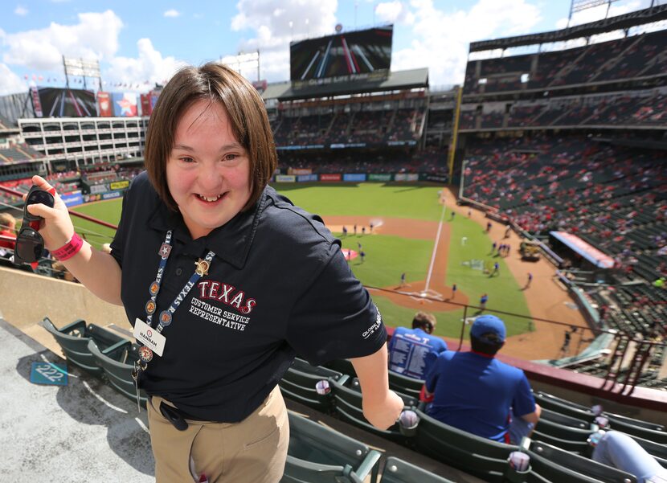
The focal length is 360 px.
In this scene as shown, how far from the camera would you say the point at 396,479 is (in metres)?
1.83

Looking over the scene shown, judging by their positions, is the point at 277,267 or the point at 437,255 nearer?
the point at 277,267

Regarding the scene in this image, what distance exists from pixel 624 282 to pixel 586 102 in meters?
30.0

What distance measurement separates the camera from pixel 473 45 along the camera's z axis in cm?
4319

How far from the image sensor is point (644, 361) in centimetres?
384

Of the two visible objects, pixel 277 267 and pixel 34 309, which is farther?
pixel 34 309

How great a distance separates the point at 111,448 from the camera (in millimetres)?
2484

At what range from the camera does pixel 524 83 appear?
136 ft

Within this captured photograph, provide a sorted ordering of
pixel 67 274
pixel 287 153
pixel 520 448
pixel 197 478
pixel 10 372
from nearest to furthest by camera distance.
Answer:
pixel 197 478 → pixel 520 448 → pixel 10 372 → pixel 67 274 → pixel 287 153

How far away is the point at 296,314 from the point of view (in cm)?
113

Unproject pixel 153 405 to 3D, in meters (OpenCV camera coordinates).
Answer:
(-0.71, 0.65, 1.42)

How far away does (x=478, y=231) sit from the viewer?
2347 centimetres

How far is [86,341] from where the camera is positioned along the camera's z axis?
318 centimetres

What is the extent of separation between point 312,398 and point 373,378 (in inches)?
97.3

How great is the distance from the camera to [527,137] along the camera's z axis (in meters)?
40.6

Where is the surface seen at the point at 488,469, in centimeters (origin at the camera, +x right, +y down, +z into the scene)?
(113, 167, 261)

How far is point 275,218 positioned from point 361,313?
409 millimetres

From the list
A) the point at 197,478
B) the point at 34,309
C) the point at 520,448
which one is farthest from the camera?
the point at 34,309

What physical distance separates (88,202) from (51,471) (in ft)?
132

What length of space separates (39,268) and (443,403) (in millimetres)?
6358

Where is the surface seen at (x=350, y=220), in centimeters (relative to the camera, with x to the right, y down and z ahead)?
(129, -156, 2670)

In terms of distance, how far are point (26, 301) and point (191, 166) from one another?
213 inches

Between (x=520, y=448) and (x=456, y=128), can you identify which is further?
(x=456, y=128)
